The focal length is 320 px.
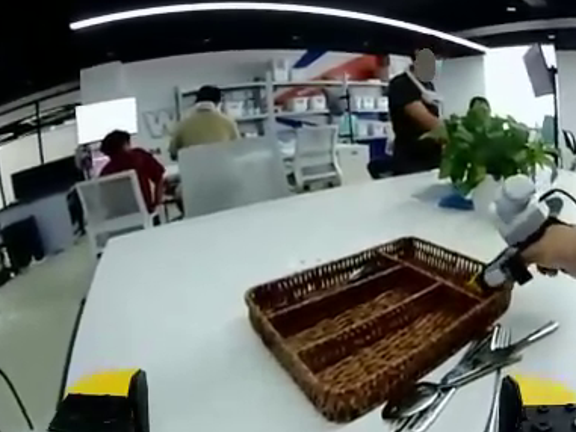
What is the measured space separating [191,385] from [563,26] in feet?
16.856

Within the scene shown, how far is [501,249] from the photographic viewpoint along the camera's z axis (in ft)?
1.925

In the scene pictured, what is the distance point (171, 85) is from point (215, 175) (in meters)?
3.397

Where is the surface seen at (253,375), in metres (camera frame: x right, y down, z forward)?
(-0.048, 0.198, 0.365)

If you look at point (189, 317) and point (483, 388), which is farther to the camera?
point (189, 317)

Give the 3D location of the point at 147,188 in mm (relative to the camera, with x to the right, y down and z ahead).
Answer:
(-954, -188, 2011)

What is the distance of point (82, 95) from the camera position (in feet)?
11.298

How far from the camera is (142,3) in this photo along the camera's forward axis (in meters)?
2.593

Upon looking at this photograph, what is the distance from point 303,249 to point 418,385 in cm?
45.8

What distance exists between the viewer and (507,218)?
333 mm

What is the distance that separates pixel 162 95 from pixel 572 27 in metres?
5.784

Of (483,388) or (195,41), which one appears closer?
(483,388)

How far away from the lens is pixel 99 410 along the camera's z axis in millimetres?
72

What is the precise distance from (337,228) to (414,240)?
279 millimetres

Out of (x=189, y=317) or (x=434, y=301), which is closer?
(x=434, y=301)

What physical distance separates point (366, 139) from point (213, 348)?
4.764 meters

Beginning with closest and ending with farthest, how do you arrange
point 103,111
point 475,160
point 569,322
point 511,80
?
point 569,322
point 475,160
point 103,111
point 511,80

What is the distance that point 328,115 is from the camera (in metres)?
4.648

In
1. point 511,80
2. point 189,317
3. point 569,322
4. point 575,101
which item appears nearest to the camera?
point 569,322

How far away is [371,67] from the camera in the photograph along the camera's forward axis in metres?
4.987

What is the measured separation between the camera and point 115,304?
0.559 meters

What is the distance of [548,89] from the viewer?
1.440 metres

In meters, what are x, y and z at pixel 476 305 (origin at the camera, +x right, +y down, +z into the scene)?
(0.238, 0.116, 0.346)
